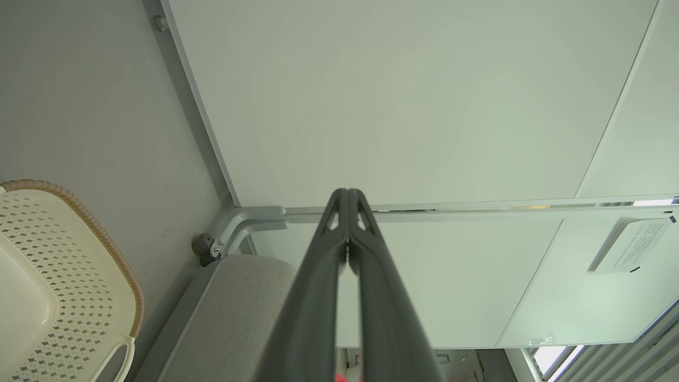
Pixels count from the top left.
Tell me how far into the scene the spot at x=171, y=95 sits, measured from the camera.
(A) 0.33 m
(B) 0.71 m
B

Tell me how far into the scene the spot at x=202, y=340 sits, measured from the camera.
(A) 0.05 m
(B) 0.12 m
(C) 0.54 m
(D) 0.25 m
C

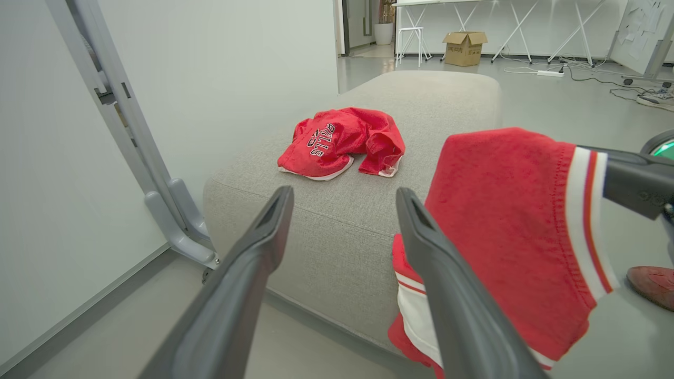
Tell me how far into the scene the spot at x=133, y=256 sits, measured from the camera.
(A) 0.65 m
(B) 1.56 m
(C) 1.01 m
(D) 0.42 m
A

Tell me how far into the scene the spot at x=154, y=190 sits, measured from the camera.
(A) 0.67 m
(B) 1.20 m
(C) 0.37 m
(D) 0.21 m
A

